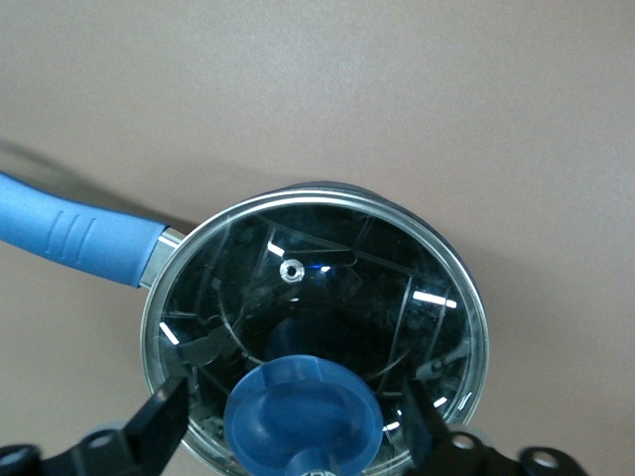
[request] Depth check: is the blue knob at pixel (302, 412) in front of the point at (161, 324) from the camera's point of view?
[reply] yes
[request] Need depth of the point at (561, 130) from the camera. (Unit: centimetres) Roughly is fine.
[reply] Roughly 24 centimetres from the viewpoint.
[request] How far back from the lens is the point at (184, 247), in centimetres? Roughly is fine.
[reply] I'd estimate 18 centimetres.
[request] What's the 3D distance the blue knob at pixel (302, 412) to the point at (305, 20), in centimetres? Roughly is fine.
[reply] approx 21 centimetres
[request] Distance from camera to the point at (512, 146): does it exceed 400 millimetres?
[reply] no
